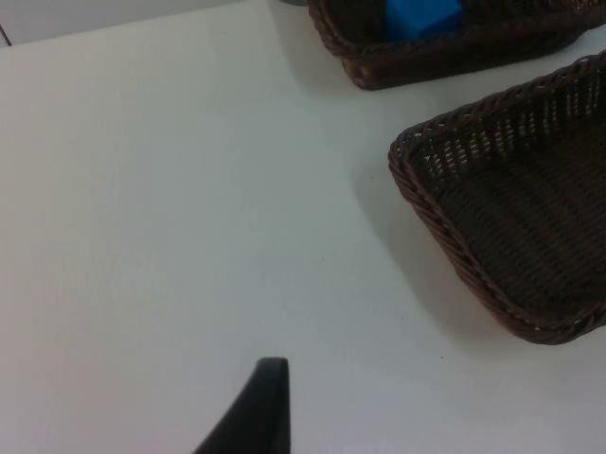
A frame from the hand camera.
Is point [57, 119] less than 95 centimeters from the camera? -> Yes
From where this photo was taken, how far away is point [64, 389]? -> Roughly 41.5 centimeters from the viewpoint.
Is it the case that point [65, 182] lies farther from the camera than point [62, 34]? -> No
